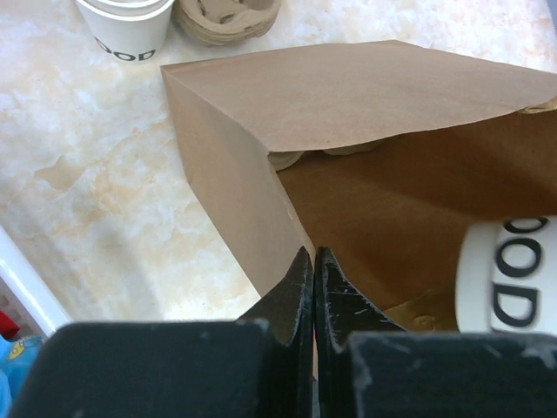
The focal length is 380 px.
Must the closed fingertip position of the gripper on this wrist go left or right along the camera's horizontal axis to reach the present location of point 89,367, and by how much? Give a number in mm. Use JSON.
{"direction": "left", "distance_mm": 31}

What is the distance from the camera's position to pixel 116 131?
0.39 m

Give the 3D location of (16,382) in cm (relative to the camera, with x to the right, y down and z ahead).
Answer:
(-20.6, 13.8, 31.8)

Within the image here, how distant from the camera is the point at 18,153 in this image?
0.37m

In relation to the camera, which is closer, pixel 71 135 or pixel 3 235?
pixel 3 235

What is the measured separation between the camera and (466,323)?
159mm

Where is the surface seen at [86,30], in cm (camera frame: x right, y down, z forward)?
(-19.1, -18.0, 39.5)

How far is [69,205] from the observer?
376 mm

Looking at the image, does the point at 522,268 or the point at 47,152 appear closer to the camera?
the point at 522,268

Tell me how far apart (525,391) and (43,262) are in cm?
41.2

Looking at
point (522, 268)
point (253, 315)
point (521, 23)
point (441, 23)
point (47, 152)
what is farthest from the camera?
point (521, 23)

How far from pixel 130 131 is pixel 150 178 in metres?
0.05

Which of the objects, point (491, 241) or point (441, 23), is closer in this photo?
point (491, 241)

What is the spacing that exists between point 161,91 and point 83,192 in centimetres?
12.9

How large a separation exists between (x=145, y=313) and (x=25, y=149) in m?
0.19

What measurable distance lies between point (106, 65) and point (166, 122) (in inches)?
3.10

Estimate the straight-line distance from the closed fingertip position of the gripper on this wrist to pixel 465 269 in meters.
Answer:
0.07

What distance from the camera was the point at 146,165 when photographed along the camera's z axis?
0.40 meters

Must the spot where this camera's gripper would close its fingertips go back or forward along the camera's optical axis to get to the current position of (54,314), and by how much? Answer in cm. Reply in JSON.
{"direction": "forward", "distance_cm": 12.2}

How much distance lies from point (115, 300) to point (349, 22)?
0.43 metres

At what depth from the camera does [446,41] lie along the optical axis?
532mm

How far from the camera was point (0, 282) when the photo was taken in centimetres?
35.2

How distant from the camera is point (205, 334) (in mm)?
34

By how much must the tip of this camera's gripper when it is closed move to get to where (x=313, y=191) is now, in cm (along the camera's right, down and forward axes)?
(2.2, -3.8, 24.0)

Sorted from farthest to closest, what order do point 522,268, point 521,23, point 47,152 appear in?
1. point 521,23
2. point 47,152
3. point 522,268

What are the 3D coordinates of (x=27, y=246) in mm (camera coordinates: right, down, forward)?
(-227, 34, 364)

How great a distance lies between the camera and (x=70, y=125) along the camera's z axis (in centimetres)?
38.2
